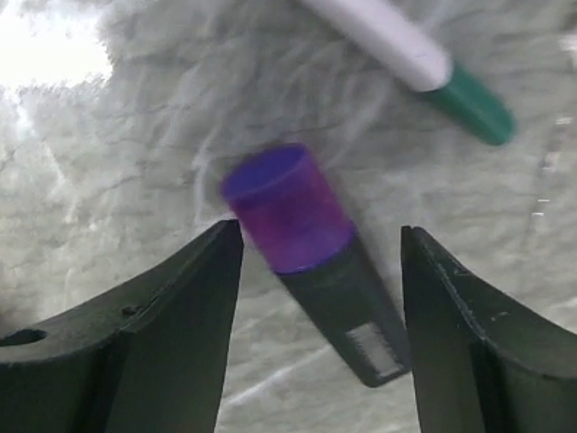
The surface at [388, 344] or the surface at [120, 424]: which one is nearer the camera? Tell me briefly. Should be the surface at [120, 424].
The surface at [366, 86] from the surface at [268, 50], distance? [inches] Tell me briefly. About 1.1in apart.
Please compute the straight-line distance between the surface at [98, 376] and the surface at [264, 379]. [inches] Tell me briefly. Around 6.1in.
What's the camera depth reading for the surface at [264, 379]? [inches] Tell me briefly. That's 8.5in.
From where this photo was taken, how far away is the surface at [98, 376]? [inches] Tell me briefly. That's 2.7in.
